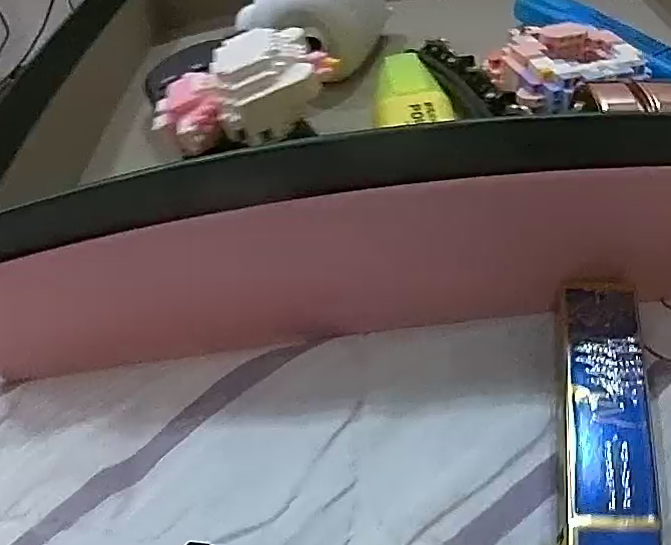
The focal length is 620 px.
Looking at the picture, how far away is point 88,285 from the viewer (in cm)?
14.9

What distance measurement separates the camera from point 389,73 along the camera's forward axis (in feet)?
0.699

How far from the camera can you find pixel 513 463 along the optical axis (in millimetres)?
129

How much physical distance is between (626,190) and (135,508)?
0.137 meters

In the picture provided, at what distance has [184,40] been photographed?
1.036ft

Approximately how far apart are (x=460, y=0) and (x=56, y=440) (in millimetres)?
268

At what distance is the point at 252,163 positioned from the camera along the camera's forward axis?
5.03 inches

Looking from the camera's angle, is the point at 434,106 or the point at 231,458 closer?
the point at 231,458

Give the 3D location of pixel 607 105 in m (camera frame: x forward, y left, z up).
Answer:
(0.136, -0.063, 0.043)

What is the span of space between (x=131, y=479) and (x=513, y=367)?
100 millimetres

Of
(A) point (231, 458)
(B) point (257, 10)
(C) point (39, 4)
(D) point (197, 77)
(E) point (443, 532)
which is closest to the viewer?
(E) point (443, 532)

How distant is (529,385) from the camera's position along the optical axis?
142 millimetres

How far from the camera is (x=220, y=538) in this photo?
12.9cm

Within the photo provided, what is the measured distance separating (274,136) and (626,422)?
0.129 metres

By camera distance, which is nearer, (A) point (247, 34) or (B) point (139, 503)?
(B) point (139, 503)

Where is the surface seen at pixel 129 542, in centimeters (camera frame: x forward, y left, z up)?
(13.2, 5.2, -6.1)

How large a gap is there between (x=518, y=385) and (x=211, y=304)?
0.258ft

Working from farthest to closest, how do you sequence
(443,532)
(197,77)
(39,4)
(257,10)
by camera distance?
(39,4)
(257,10)
(197,77)
(443,532)

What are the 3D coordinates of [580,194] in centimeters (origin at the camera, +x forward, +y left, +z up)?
(12.8, -5.3, 1.8)

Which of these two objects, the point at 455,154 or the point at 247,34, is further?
the point at 247,34

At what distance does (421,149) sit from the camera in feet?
0.407

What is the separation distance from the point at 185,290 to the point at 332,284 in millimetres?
37

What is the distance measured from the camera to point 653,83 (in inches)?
5.59
